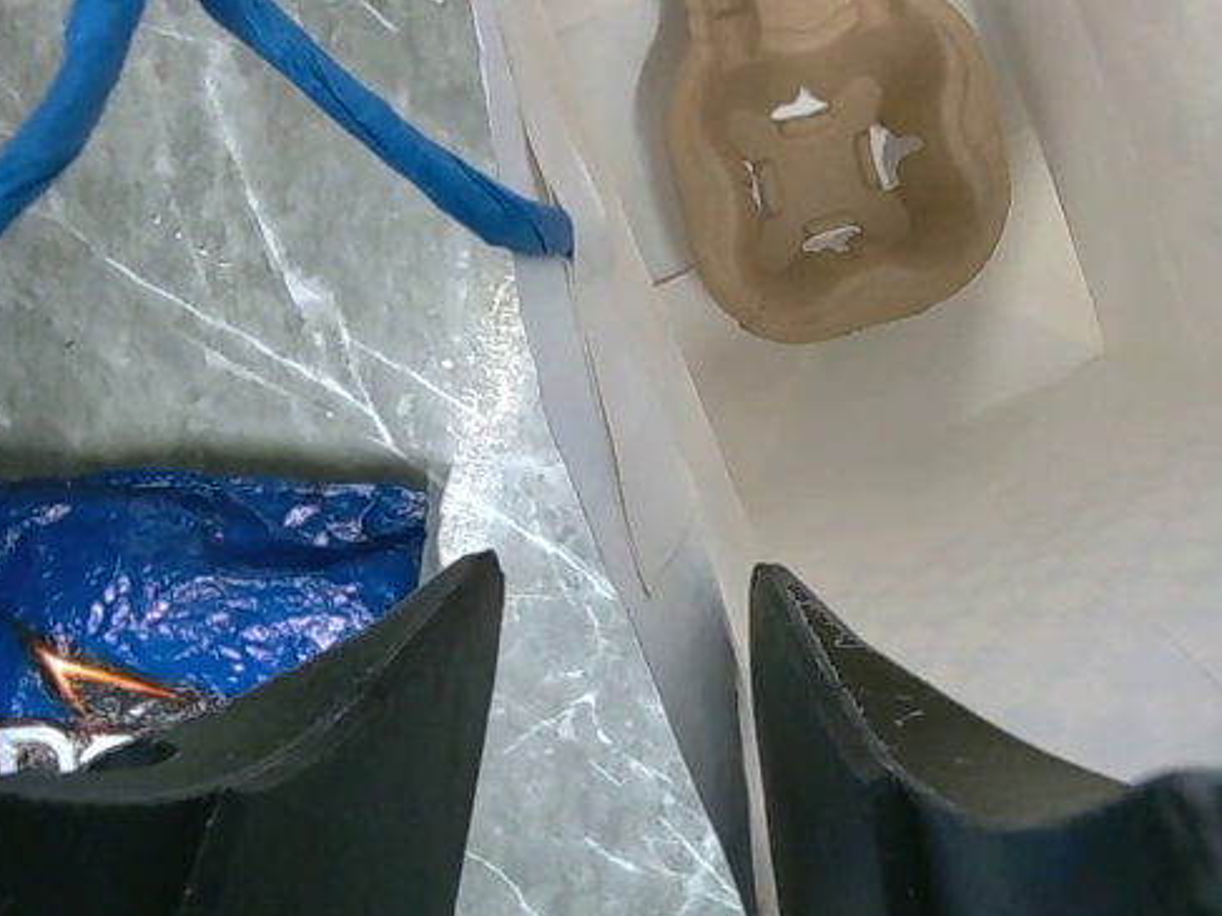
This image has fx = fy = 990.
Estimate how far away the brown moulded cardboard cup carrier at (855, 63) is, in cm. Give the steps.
True size: about 9.5 cm
Endpoints: (672, 110), (971, 34)
Apparent size = sqrt((971 - 672)^2 + (110 - 34)^2) = 309 px
Distance = focal length * true size / apparent size = 990 * 9.5 / 309 = 30.4 cm
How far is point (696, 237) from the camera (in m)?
0.322
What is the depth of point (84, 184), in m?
0.359
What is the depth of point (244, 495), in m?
0.360
